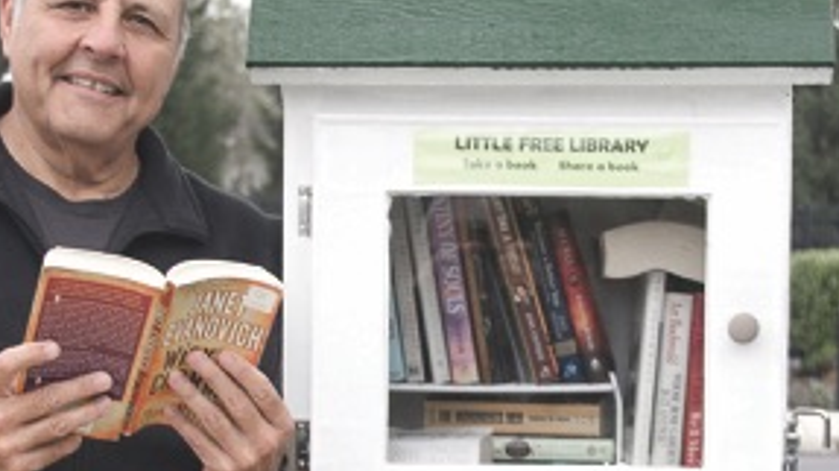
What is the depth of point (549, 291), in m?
2.615
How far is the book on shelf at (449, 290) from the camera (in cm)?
259.0
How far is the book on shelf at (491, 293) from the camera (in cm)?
260.2
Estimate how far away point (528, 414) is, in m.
2.561
